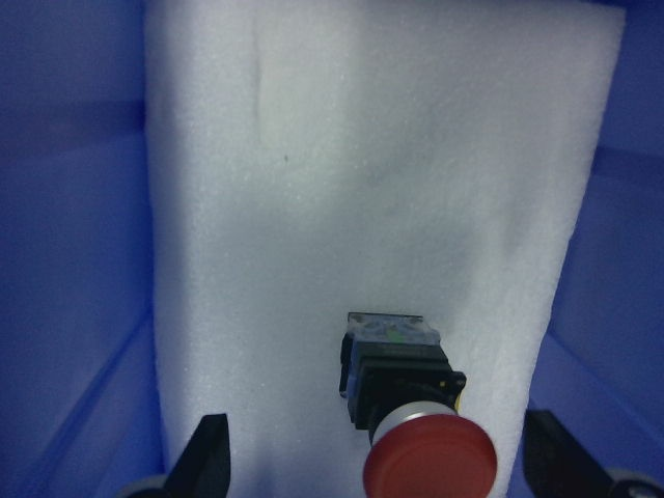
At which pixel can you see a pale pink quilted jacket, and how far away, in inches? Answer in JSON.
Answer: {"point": null, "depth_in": null}
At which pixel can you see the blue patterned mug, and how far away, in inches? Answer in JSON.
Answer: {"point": null, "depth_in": null}
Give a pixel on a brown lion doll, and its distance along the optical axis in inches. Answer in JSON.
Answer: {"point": null, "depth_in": null}
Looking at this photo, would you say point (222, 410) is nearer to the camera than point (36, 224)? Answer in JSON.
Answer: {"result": false}
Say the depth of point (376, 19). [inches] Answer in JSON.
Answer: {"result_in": 6.7}
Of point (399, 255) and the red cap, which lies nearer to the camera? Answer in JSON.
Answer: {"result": "red cap"}
